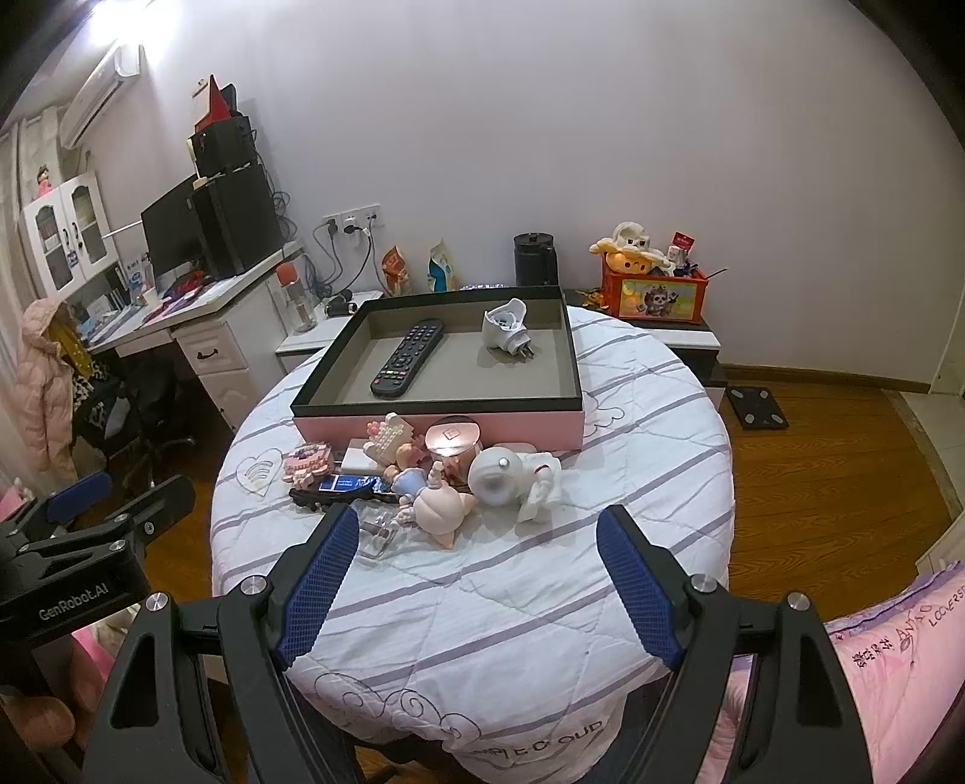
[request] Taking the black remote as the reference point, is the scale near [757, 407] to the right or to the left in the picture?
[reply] Right
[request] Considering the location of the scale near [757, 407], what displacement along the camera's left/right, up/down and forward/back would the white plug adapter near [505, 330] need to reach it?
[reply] Right: 1141 millimeters; down: 70 millimeters; forward: 809 millimeters
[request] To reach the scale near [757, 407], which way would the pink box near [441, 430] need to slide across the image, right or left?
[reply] Right
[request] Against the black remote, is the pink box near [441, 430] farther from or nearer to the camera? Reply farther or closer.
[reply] Closer
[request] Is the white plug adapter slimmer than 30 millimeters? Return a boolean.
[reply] False
